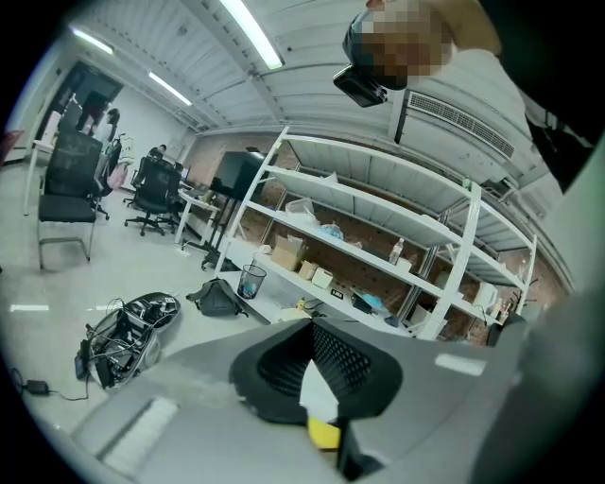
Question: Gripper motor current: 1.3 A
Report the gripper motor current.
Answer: The gripper motor current is 1.3 A.

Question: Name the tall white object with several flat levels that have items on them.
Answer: A shelving unit

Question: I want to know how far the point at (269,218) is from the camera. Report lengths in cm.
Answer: 190.8 centimetres

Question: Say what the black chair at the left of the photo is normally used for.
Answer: Sitting on

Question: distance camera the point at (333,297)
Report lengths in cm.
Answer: 101.5 centimetres

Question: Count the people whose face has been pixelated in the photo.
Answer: One

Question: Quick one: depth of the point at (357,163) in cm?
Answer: 121.1 centimetres

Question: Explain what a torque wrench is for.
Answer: A torque wrench is used to tighten nuts and bolts to a set torque.

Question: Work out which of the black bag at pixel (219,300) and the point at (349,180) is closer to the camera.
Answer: the black bag at pixel (219,300)

